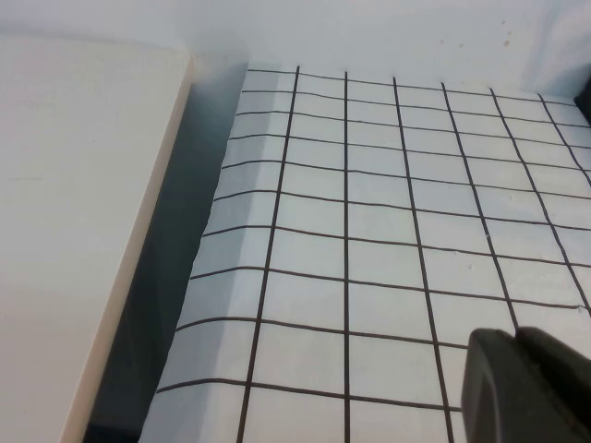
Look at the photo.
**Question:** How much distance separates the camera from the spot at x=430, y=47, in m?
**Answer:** 0.595 m.

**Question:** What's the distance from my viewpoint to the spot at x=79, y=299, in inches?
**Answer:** 12.9 in.

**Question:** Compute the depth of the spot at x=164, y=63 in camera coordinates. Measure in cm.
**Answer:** 57.0 cm.

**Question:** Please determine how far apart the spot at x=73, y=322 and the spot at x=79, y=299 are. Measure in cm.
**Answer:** 1.7 cm.

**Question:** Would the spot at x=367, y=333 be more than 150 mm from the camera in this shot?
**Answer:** Yes.

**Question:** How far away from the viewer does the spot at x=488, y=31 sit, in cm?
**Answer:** 58.3 cm.

